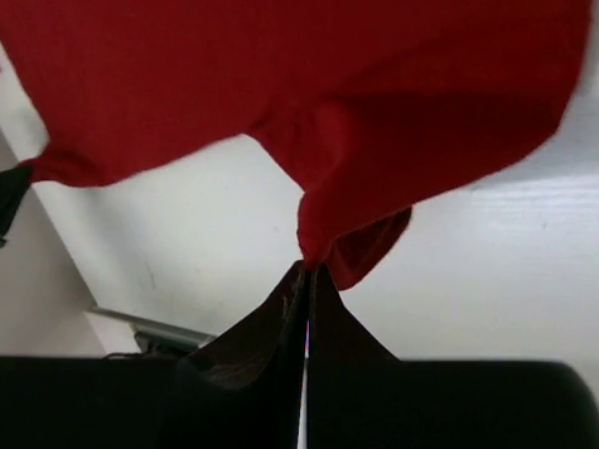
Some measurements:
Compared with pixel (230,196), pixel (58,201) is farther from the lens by 0.32 m.
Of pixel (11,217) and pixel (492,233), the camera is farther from pixel (11,217).
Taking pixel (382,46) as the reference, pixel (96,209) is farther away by 0.40 m.
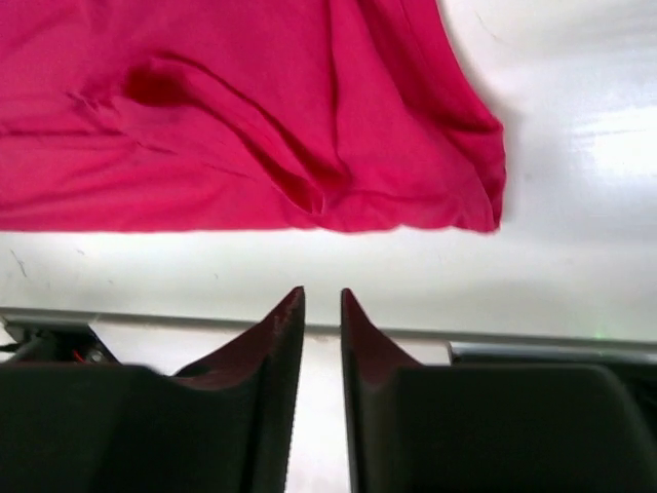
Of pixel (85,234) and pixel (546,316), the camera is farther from pixel (85,234).
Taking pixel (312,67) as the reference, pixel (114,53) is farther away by 0.03 m.
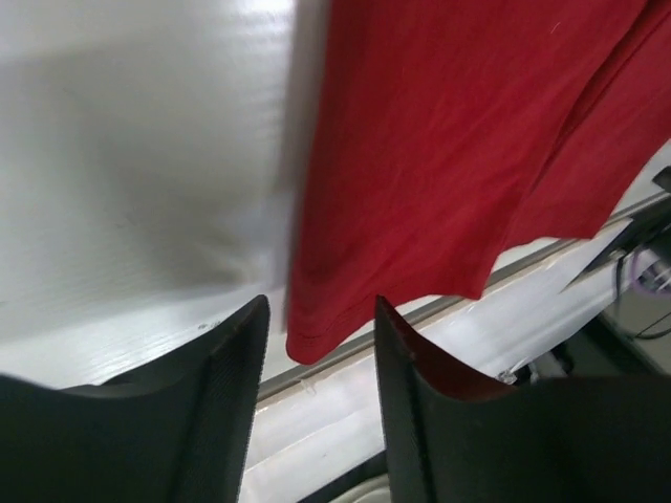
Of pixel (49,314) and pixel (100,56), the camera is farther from pixel (49,314).
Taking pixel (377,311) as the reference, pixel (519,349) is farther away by 0.51 m.
